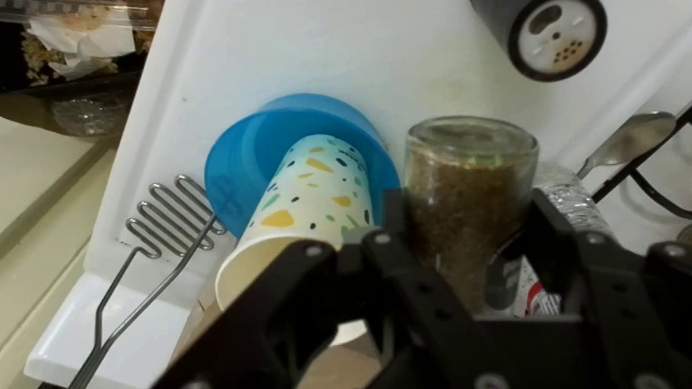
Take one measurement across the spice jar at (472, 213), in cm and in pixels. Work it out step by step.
Actual size ≈ 3.6 cm
Endpoints: (407, 198), (520, 224)
Size in pixels = √((520 - 407)² + (224 - 198)²) = 116 px
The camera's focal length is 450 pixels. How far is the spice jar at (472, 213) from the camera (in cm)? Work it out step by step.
Depth = focal length × actual size / size in pixels = 450 × 3.6 / 116 = 14.0 cm
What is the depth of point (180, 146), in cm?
31.3
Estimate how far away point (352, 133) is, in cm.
29.3
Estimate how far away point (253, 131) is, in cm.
29.9
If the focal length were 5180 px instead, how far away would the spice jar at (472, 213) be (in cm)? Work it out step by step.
Depth = focal length × actual size / size in pixels = 5180 × 3.6 / 116 = 160.8 cm
